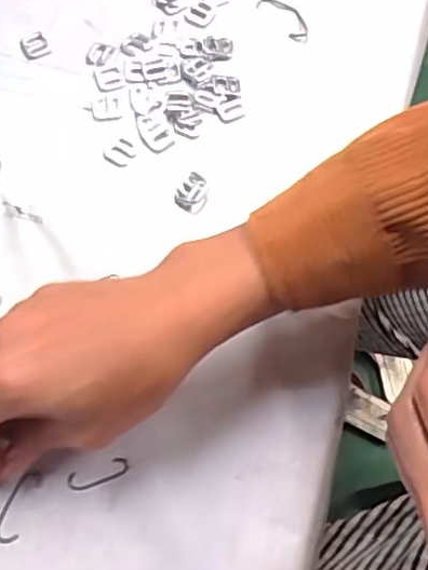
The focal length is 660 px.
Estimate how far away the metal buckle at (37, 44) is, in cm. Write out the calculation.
Edges: (21, 51), (48, 41)
Physical size ≈ 1.8 cm
Apparent size = √((48 − 21)² + (51 − 41)²) = 29 px
Depth = focal length × physical size / apparent size = 660 × 1.8 / 29 = 41.0 cm
